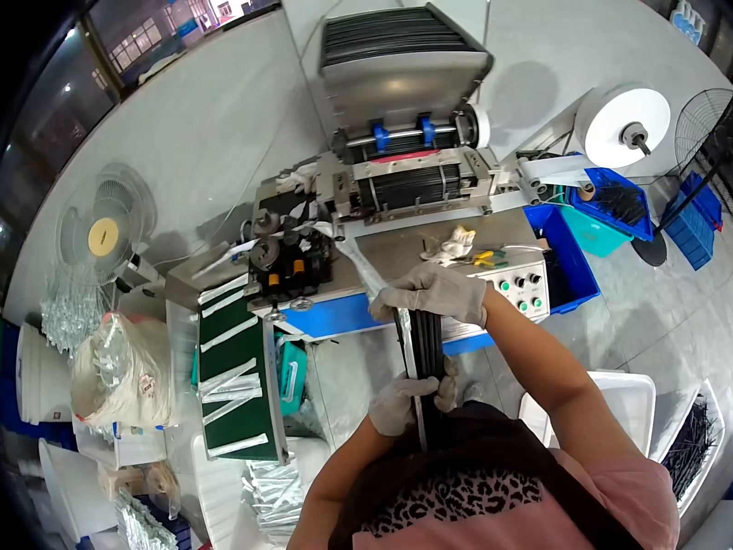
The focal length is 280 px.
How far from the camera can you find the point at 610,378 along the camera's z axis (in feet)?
1.985

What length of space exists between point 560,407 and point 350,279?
0.648 metres

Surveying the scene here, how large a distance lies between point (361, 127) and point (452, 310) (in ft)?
1.632

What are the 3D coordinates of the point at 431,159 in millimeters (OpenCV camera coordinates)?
(145, -274, 613)

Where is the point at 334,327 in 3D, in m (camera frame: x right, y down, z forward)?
(-0.163, 0.259, 1.382)

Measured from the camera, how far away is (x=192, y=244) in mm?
1296

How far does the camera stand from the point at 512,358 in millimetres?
299

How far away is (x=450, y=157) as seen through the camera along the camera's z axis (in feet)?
1.963

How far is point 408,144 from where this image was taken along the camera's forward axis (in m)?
0.621

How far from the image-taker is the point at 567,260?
45.11 inches

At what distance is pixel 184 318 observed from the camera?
115.8 cm

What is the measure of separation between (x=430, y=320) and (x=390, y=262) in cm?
47.0

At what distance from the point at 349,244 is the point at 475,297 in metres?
0.548

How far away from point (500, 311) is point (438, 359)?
0.099 m

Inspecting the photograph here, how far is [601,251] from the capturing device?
115.4 centimetres

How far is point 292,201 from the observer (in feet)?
3.123

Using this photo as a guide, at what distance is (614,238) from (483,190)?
1056mm

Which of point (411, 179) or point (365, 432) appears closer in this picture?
point (365, 432)

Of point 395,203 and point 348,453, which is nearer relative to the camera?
point 348,453

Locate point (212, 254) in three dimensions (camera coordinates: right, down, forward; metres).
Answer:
(-0.532, -0.077, 0.863)
